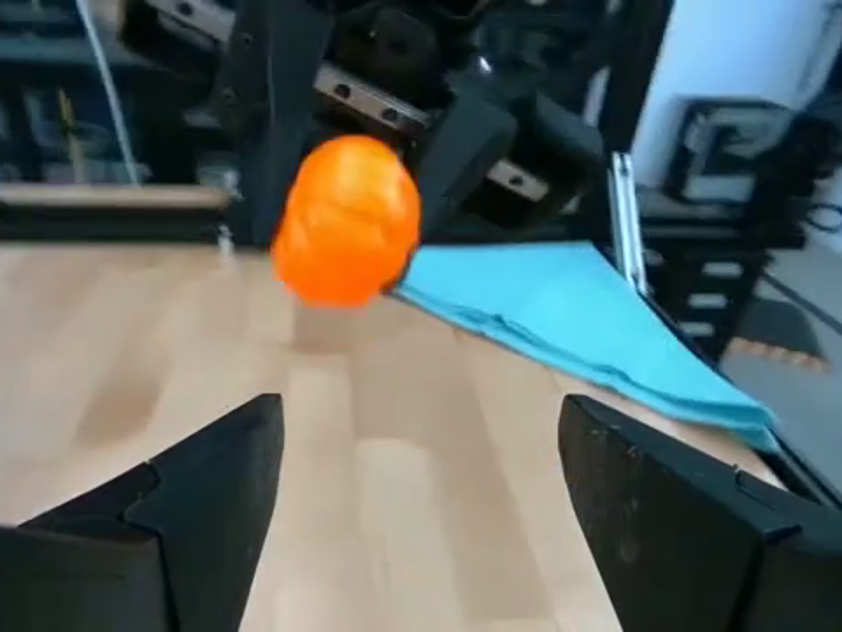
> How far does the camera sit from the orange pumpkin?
That's 15.9 centimeters.
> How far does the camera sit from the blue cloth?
That's 54.1 centimeters.
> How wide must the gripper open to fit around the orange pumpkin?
Just about 4.0 centimeters.
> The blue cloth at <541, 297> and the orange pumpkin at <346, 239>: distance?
Estimated: 41.7 centimeters.
